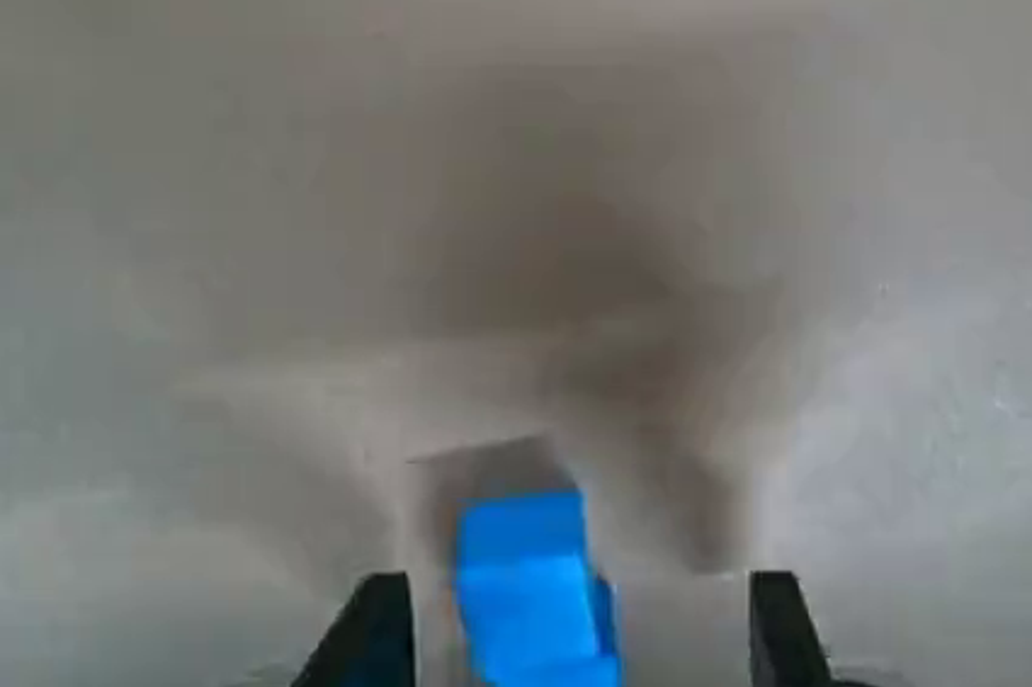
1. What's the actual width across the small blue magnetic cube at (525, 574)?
1.9 cm
